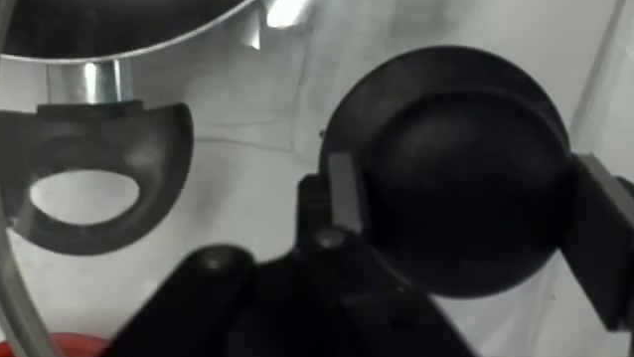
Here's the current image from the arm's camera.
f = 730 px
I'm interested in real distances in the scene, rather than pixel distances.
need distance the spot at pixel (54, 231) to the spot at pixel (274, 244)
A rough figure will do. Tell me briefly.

0.14 meters or so.

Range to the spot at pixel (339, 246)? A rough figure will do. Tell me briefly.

About 0.12 meters.

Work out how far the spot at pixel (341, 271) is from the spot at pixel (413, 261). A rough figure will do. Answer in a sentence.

I'd say 0.05 meters.

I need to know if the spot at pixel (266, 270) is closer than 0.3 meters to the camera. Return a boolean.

true

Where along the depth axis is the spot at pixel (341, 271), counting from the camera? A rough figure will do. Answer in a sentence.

It's 0.12 meters away.

